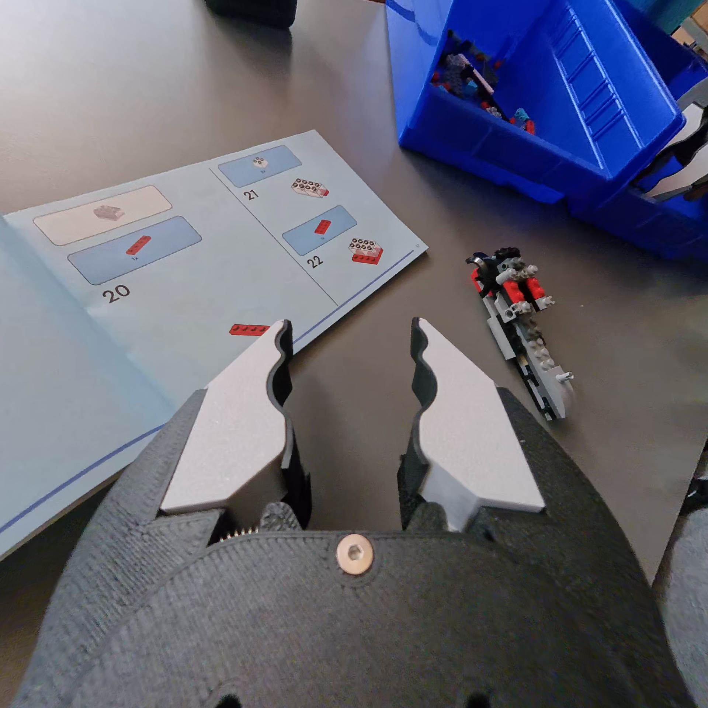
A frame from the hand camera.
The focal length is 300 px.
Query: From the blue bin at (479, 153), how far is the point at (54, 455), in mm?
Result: 320 mm
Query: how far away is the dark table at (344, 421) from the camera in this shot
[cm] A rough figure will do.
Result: 16 cm
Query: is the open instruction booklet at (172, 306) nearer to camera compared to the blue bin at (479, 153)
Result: Yes
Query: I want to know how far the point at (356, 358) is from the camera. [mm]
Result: 171 mm
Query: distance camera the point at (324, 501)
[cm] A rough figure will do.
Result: 14 cm
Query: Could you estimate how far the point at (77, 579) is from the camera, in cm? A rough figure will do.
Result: 5 cm
